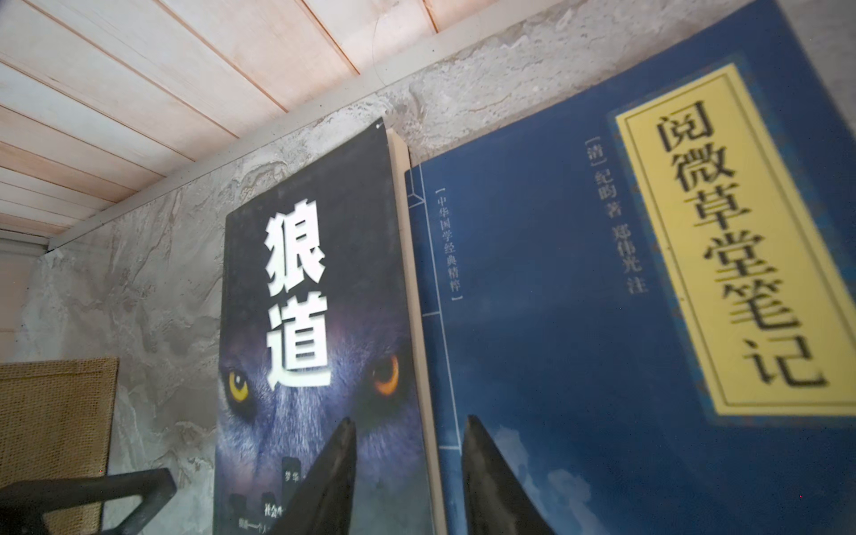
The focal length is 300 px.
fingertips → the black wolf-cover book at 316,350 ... 78 mm
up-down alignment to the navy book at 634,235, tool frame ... up 51 mm
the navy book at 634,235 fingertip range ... 96 mm
